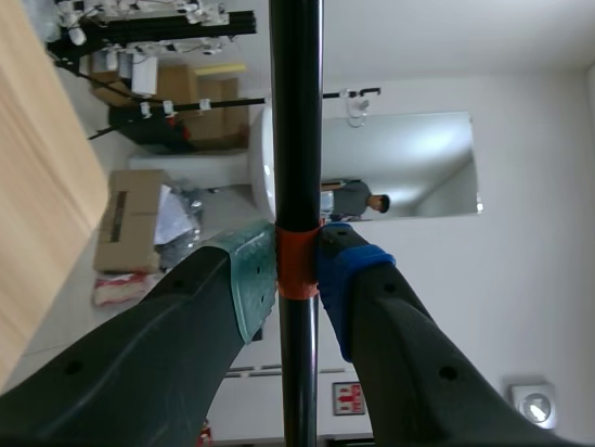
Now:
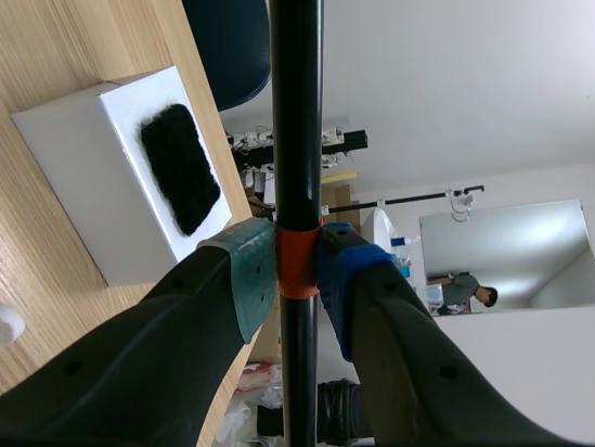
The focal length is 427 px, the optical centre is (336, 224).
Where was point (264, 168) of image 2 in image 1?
[131, 48]
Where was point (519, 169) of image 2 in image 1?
[417, 76]
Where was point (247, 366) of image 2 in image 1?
[116, 276]
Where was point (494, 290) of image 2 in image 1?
[387, 198]
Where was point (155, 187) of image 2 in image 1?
out of view
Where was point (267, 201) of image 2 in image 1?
[138, 90]
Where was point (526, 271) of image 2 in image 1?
[414, 180]
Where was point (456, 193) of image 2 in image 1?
[351, 94]
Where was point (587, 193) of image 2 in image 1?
[477, 106]
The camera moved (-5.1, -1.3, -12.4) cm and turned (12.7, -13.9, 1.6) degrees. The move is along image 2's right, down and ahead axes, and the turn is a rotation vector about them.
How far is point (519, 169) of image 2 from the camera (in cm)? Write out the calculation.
In image 1: (417, 76)
Lens distortion: small
With the camera's turn undone = (417, 76) rotated by (-12.7, 13.9, -1.6) degrees = (522, 166)
Shift in x = 522 − 519 = 3 px, too small to triangulate
Estimated depth ≈ 259.0 cm
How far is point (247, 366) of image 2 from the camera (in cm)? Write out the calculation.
In image 1: (116, 276)
Lens distortion: small
With the camera's turn undone = (116, 276) rotated by (-12.7, 13.9, -1.6) degrees = (230, 372)
Shift in x = 230 − 247 = -17 px
Pixels from centre = 230 − 336 = -106 px
Depth = (focal length × move right − pixels from centre × move ahead) / shift = (427 × (-5.1) − (-106) × (-12.4)) / (-17) = (-2177.7 − 1314.4) / (-17) = -3492.1 / (-17) = 205.4 cm
